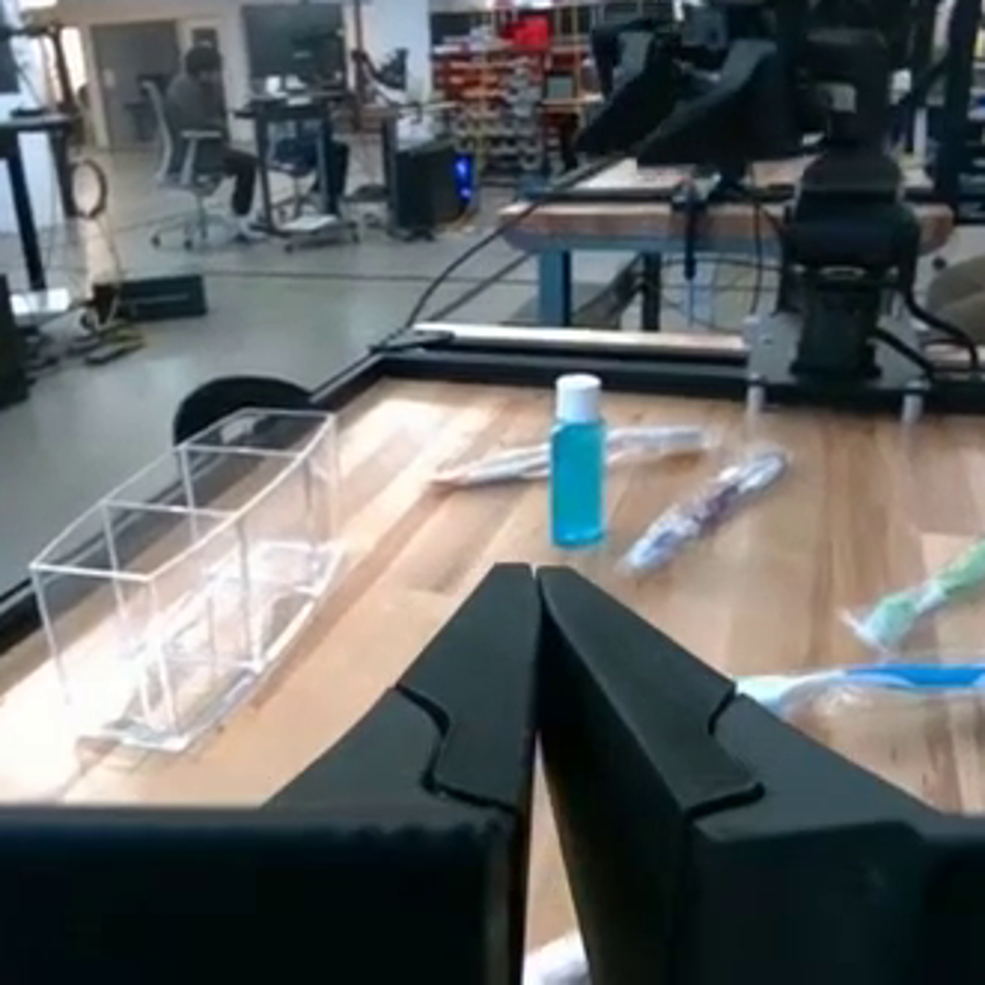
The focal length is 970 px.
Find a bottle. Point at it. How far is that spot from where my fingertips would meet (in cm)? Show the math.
Where the fingertips would meet: pixel (542, 627), depth ≈ 11.0 cm
Bottle: pixel (575, 480), depth ≈ 52.3 cm
Ahead = object depth − fingertip depth = 52.3 − 11.0 = 41.3 cm
Right of the fingertips ≈ 5.6 cm
Down from the fingertips ≈ -0.7 cm
Total distance = √(ahead² + right² + down²) = √(41.3² + 5.6² + (-0.7)²) = 41.7 cm
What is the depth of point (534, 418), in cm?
72.8
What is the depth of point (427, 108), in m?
4.85
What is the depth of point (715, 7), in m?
0.49
